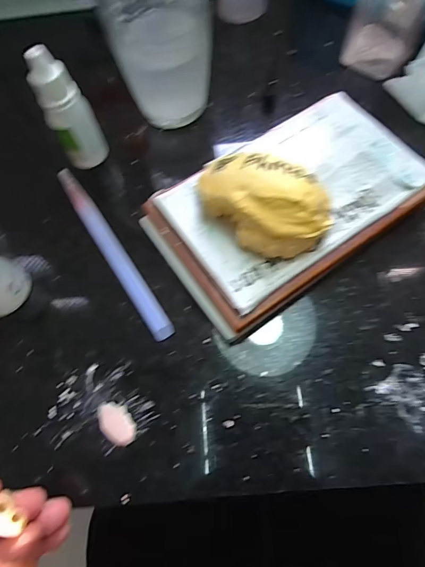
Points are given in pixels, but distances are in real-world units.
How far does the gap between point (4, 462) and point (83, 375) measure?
0.055 meters

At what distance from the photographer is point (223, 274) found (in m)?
0.186

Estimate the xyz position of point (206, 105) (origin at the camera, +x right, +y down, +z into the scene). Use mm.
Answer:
(-4, -130, 258)

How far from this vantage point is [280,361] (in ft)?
0.629

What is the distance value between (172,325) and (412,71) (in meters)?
0.223

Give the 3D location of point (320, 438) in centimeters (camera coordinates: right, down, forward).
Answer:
(5.4, 7.8, 17.7)

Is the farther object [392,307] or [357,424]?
[392,307]

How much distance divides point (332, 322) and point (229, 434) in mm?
83

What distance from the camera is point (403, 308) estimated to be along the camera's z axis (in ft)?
0.655

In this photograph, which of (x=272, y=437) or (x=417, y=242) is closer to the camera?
(x=272, y=437)

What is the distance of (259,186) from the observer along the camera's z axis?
0.546ft

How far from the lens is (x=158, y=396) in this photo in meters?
0.189

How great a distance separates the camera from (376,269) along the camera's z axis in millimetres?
209

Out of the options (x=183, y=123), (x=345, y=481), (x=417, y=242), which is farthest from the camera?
(x=183, y=123)

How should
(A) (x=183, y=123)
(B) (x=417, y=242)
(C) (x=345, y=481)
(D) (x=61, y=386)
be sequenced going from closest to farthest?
(C) (x=345, y=481) < (D) (x=61, y=386) < (B) (x=417, y=242) < (A) (x=183, y=123)

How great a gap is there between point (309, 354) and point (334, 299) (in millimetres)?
36

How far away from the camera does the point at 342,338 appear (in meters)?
0.195

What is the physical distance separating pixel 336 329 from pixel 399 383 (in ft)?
0.135

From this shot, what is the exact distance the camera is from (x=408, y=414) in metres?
0.178

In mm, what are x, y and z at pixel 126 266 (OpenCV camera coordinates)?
(-52, -11, 215)

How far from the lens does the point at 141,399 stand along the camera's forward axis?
0.617 ft

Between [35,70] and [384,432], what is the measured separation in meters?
0.262

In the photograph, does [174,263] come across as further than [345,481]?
Yes
